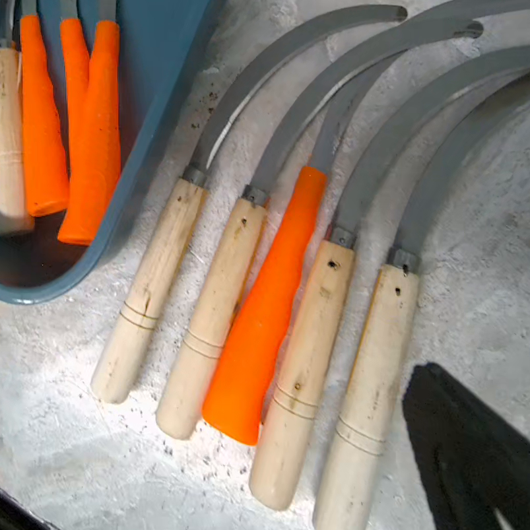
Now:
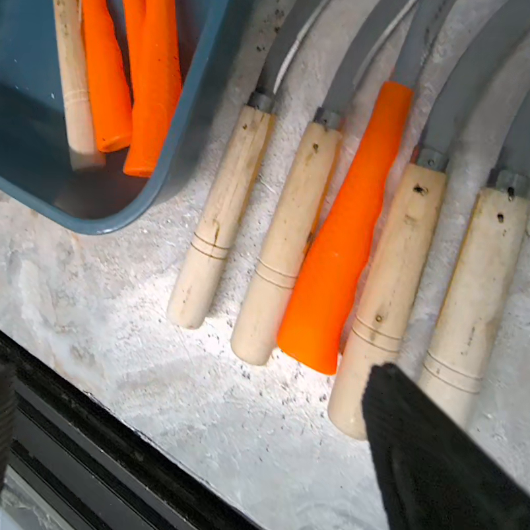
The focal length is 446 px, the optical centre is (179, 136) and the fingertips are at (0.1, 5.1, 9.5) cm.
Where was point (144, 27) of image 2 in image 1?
[86, 97]
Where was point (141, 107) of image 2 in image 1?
[80, 174]
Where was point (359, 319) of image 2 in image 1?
[279, 388]
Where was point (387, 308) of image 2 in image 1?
[304, 376]
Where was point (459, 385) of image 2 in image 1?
[365, 448]
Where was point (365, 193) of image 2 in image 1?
[286, 266]
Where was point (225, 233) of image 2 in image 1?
[155, 302]
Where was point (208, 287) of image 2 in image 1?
[135, 358]
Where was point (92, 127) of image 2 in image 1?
[24, 190]
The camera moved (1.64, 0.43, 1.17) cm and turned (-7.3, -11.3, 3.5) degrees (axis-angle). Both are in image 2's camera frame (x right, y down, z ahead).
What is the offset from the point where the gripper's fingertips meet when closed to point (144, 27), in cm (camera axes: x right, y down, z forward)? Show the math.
Match in image 1: (86, 97)
Lens distortion: small
Corrected for the turn = (86, 97) rotated by (7.3, 11.3, -3.5) degrees = (171, 43)
Parallax in x = 171 - 144 = 27 px
Pixels from centre = 171 - 179 = -8 px
Depth = (focal length × move right - pixels from centre × move ahead) / parallax = (446 × 1.64 - (-8) × 1.17) / 27 = (731.44 - (-9.36)) / 27 = 740.8 / 27 = 27.4 cm
Right of the camera ≈ -2.2 cm
Down from the camera ≈ -6.3 cm
From the fingertips = (right, down, depth) - fingertips = (-2.2, -6.3, 27.4) - (0.1, 5.1, 9.5) = (-2.3, -11.4, 17.9) cm
If I closed now, would that point be between the fingertips? no
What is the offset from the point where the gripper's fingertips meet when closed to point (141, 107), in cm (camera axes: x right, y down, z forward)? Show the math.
Match in image 1: (80, 174)
Lens distortion: small
Corrected for the turn = (80, 174) rotated by (7.3, 11.3, -3.5) degrees = (170, 120)
Parallax in x = 170 - 141 = 29 px
Pixels from centre = 170 - 179 = -9 px
Depth = (focal length × move right - pixels from centre × move ahead) / parallax = (446 × 1.64 - (-9) × 1.17) / 29 = (731.44 - (-10.53)) / 29 = 741.97 / 29 = 25.6 cm
Right of the camera = (x - centre x) × depth / focal length = (141 - 179) × 25.6 / 446 = -2.2 cm
Down from the camera = (y - centre y) × depth / focal length = (107 - 136) × 25.6 / 446 = -1.7 cm
From the fingertips = (right, down, depth) - fingertips = (-2.2, -1.7, 25.6) - (0.1, 5.1, 9.5) = (-2.3, -6.8, 16.1) cm
If I closed now, would that point be between the fingertips? no
